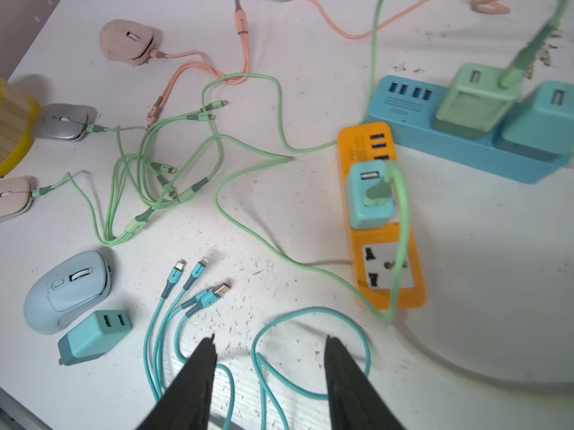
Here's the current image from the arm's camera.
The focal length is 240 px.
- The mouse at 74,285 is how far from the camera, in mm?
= 259
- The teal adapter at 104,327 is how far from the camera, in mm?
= 232
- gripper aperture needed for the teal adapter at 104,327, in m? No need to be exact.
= 0.04
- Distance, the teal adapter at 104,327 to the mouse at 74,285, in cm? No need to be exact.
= 6
